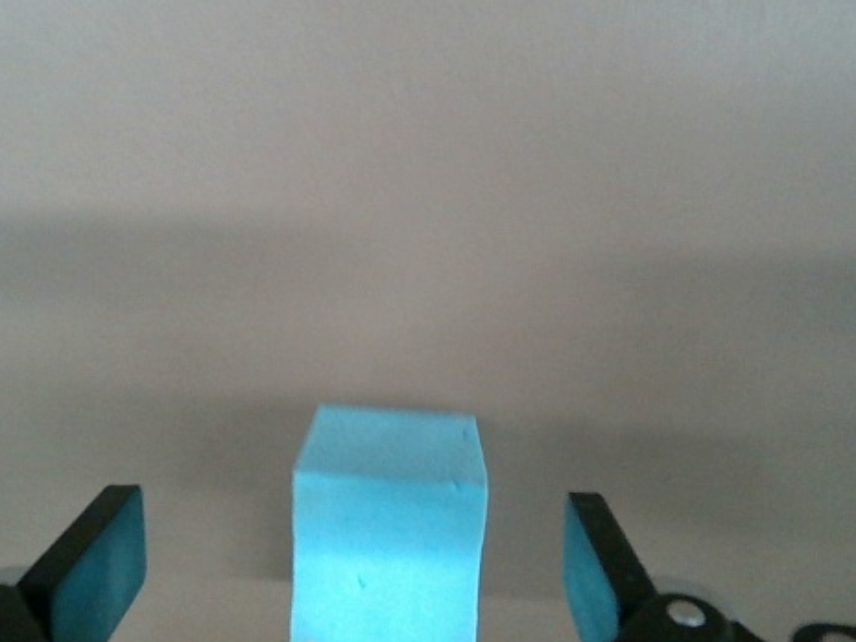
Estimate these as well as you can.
Does the direction the gripper faces take it within 0.01 metres of the sky blue block? No
Along the approach direction, how far is the sky blue block past the fingertips in m? Digits only. 0.043
